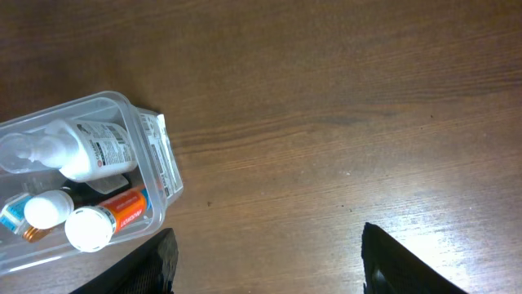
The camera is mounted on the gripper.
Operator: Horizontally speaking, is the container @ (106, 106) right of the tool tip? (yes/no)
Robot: no
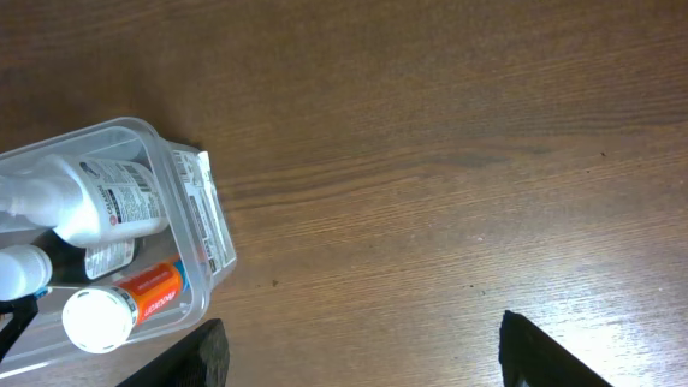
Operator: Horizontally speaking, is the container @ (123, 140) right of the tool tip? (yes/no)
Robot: no
